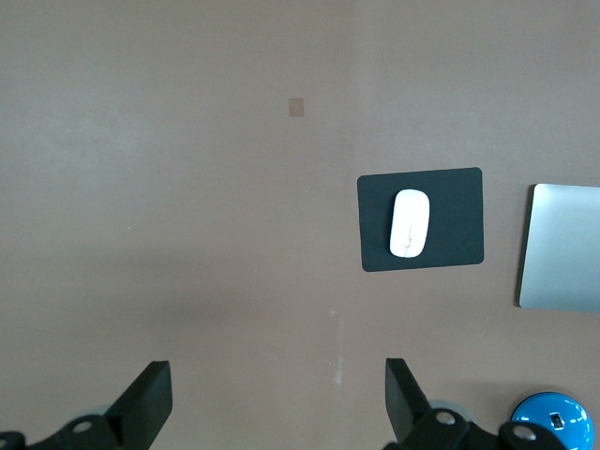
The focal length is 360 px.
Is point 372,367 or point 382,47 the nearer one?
point 382,47

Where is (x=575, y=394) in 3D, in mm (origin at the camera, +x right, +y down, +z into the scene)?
(482, 293, 639)

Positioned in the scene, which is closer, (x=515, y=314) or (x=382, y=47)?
(x=382, y=47)

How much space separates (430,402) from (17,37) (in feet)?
3.055

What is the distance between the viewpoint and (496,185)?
0.601 meters

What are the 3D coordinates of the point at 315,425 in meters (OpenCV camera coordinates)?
(0.023, 0.355, 0.654)

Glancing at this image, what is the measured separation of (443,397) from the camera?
0.644m

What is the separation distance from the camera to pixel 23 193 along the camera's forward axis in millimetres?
615

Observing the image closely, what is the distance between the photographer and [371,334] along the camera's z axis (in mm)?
633

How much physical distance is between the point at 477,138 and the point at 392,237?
0.216 meters

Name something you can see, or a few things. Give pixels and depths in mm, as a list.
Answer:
- mouse (411, 222): 590 mm

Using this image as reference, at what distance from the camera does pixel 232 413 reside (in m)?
0.653

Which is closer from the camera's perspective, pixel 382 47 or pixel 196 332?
pixel 382 47

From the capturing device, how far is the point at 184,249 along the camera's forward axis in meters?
0.621

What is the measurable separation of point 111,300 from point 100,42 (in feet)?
1.414

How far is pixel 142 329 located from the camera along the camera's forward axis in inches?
25.12

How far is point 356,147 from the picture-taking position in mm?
598

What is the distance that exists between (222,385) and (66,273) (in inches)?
13.32
